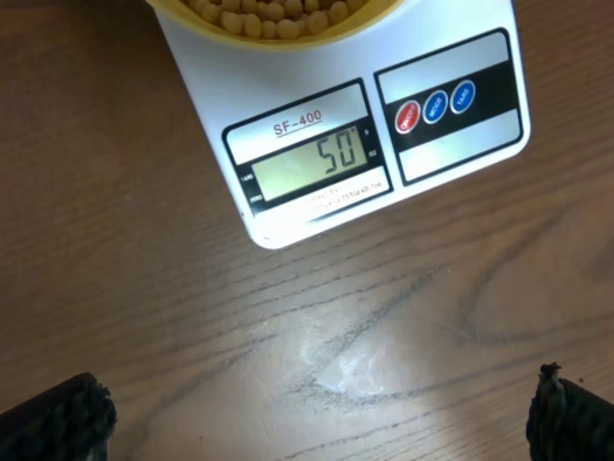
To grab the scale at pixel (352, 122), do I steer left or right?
Right.
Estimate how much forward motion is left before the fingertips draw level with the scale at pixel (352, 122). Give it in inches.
Approximately 5.4 in.
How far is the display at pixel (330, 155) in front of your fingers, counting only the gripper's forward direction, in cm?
Approximately 13.4 cm.
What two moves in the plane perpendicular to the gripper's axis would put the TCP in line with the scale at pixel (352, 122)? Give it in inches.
Right: 0.5 in / up: 1.3 in.
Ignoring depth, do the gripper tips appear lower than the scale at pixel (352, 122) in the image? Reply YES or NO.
YES.
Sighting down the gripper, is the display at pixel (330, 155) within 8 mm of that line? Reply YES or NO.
NO.
